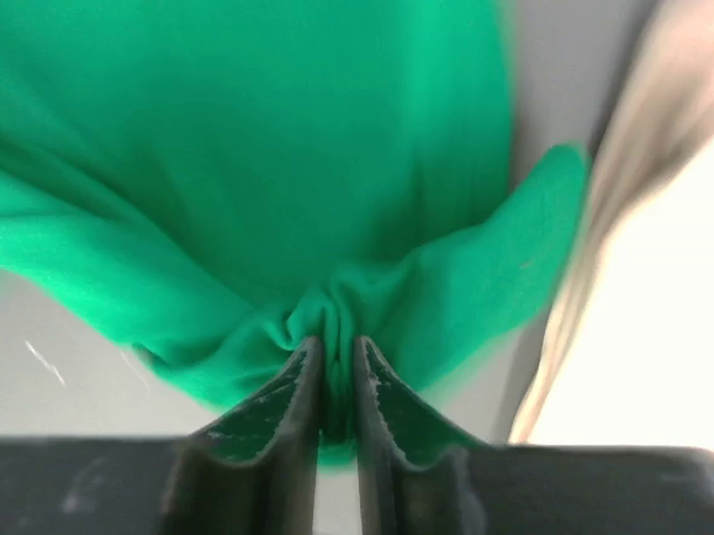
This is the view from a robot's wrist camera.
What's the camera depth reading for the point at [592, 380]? approx. 21.0 cm
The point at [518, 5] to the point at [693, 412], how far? approx. 19.0 cm
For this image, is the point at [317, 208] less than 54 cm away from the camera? yes
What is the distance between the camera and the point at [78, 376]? approx. 29.8 cm
